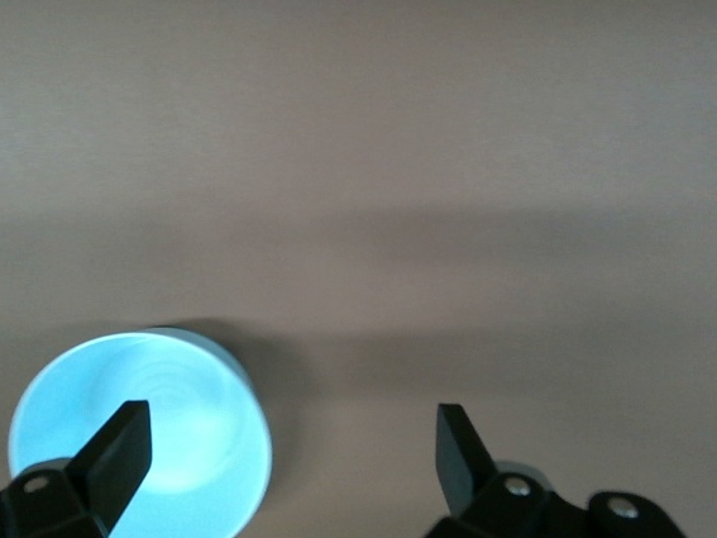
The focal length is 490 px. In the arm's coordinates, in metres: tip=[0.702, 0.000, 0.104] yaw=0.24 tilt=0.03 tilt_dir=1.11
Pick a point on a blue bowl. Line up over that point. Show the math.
Blue bowl: pixel (202, 490)
Where the gripper would land: (305, 328)
Offset right in the picture ~ -0.058 m
Offset up in the picture ~ -0.088 m
Picture right, in the arm's axes = (cos(yaw), sin(yaw)) = (cos(0.24), sin(0.24)) = (0.971, 0.238)
Picture up, in the arm's axes = (-sin(yaw), cos(yaw)) = (-0.238, 0.971)
Move = offset right * picture right + offset up * picture up = -0.058 * (0.971, 0.238) + (-0.088) * (-0.238, 0.971) = (-0.035, -0.099) m
New position = tip + move = (0.702, 0.000) + (-0.035, -0.099) = (0.667, -0.099) m
Length of the move = sqrt((-0.035)**2 + (-0.099)**2) = 0.105 m
Lined up before moving (within 0.02 m)? 0.105 >= 0.02, so no
